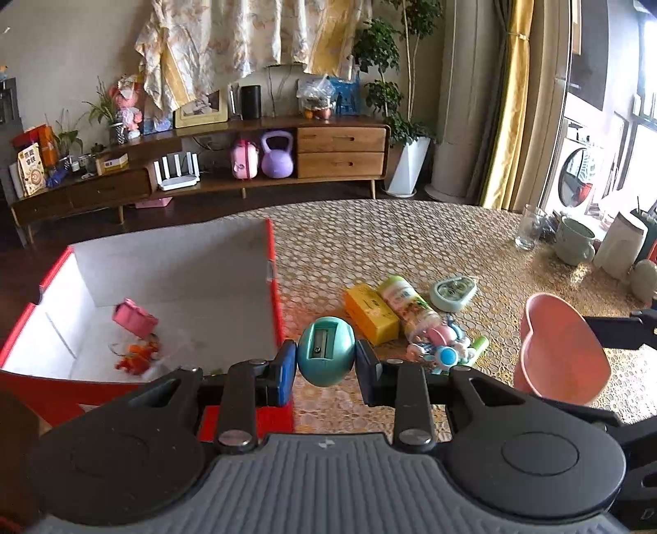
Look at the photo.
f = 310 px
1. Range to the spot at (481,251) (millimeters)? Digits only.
506
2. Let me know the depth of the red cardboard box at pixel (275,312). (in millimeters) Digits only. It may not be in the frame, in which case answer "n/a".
223
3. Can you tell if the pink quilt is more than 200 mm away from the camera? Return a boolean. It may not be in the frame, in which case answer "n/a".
n/a
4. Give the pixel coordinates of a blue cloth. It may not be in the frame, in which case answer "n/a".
n/a
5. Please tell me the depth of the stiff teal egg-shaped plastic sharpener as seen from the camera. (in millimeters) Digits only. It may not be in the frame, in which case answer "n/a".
137
